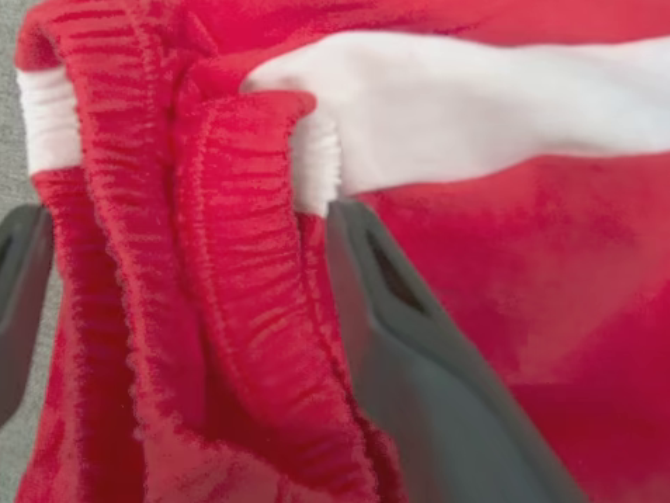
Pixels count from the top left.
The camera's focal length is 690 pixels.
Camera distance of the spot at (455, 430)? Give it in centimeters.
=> 7.7
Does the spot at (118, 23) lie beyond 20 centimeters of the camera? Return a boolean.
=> False
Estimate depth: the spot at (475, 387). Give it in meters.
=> 0.081
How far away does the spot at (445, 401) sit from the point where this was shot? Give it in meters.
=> 0.080
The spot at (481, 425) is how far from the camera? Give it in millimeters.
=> 77
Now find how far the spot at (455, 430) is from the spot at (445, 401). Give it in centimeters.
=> 0.4
